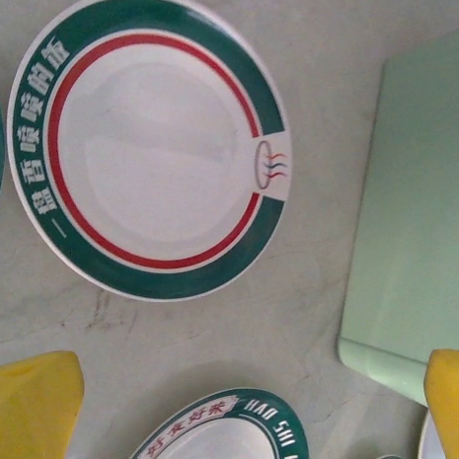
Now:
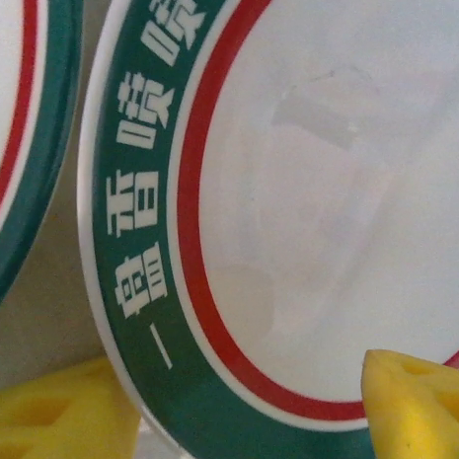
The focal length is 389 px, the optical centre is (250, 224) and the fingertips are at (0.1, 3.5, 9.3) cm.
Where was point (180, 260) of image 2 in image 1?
[58, 192]
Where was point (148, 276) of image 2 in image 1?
[46, 200]
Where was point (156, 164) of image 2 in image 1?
[38, 157]
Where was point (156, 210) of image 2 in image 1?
[43, 174]
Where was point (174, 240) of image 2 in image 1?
[54, 185]
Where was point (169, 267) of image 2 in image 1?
[54, 196]
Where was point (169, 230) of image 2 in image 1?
[50, 181]
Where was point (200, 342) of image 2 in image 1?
[75, 226]
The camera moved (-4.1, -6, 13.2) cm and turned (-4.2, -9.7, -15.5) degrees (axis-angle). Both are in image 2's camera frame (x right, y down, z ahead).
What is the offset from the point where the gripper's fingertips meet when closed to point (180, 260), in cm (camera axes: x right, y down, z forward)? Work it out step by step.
Same point in image 1: (58, 192)
Lens distortion: small
Corrected for the turn = (58, 192) rotated by (4.2, 9.7, 15.5) degrees = (150, 127)
Disparity in y = 127 - 260 = -133 px
Pixels from centre = 127 - 224 = -97 px
Depth = (focal length * move down - pixels from centre * move ahead) / disparity = (389 * (-6) - (-97) * 13.2) / (-133) = (-2334 - (-1280.4)) / (-133) = -1053.6 / (-133) = 7.9 cm
Right of the camera = (x - centre x) * depth / focal length = (180 - 250) * 7.9 / 389 = -1.4 cm
Down from the camera = (y - centre y) * depth / focal length = (260 - 224) * 7.9 / 389 = 0.7 cm
From the fingertips = (right, down, depth) - fingertips = (-1.4, 0.7, 7.9) - (0.1, 3.5, 9.3) = (-1.5, -2.8, -1.4) cm
If I closed now, would that point be between the fingertips? no
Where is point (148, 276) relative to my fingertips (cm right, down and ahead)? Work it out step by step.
Same point in image 1: (46, 200)
Lens distortion: small
Corrected for the turn = (46, 200) rotated by (4.2, 9.7, 15.5) degrees = (138, 132)
Disparity in y = 132 - 276 = -144 px
Pixels from centre = 132 - 224 = -92 px
Depth = (focal length * move down - pixels from centre * move ahead) / disparity = (389 * (-6) - (-92) * 13.2) / (-144) = (-2334 - (-1214.4)) / (-144) = -1119.6 / (-144) = 7.8 cm
Right of the camera = (x - centre x) * depth / focal length = (148 - 250) * 7.8 / 389 = -2.0 cm
Down from the camera = (y - centre y) * depth / focal length = (276 - 224) * 7.8 / 389 = 1.0 cm
From the fingertips = (right, down, depth) - fingertips = (-2.0, 1.0, 7.8) - (0.1, 3.5, 9.3) = (-2.1, -2.5, -1.5) cm
If I closed now, would that point be between the fingertips? no
